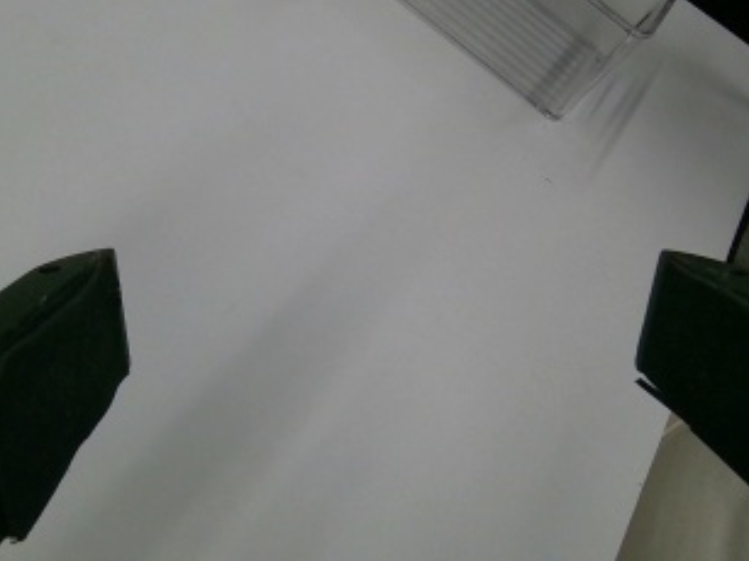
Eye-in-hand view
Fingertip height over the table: 0.12 m.
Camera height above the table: 0.22 m.
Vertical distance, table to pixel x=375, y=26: 0.00 m.
